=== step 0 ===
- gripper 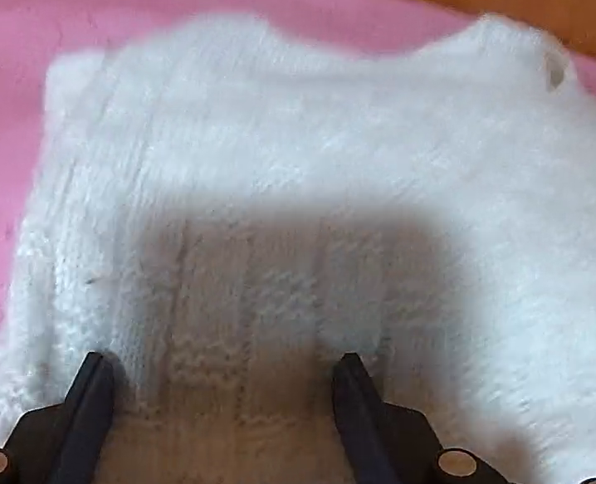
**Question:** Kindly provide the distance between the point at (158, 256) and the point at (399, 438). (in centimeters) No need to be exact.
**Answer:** 7

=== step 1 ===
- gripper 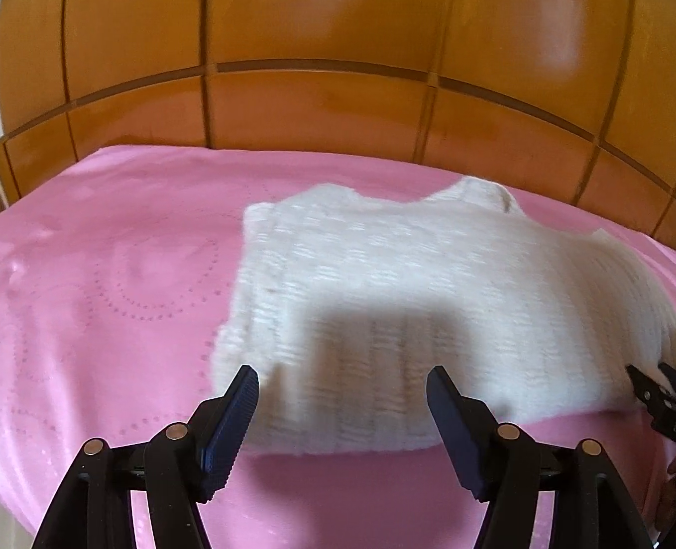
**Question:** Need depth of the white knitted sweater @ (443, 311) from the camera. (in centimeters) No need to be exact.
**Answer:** 17

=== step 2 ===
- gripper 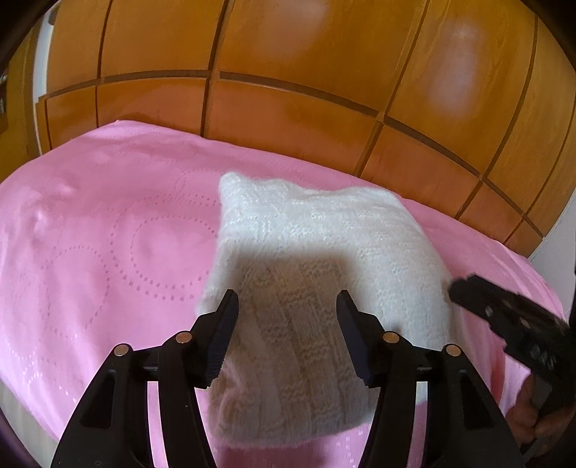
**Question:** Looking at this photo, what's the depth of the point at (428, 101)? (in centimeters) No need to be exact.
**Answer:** 37

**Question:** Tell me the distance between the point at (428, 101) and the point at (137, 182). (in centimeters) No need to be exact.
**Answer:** 61

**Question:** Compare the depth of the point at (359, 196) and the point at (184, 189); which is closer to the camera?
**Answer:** point at (359, 196)

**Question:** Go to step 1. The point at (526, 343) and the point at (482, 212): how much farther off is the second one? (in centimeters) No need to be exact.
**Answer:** 11

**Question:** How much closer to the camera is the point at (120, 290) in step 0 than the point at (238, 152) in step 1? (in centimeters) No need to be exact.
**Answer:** 37

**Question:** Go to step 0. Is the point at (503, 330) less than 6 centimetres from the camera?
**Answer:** No

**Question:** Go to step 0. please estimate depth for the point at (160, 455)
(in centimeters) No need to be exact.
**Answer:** 10

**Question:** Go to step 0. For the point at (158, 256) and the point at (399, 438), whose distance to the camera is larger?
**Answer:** point at (158, 256)

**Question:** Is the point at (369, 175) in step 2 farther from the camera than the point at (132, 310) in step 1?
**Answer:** Yes

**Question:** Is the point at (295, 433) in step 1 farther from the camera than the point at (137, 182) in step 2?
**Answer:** No

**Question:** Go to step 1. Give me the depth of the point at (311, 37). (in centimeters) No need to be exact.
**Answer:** 39

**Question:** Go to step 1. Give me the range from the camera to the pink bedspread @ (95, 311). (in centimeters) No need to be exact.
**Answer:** 19

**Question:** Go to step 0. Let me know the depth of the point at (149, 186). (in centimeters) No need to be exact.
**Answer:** 14

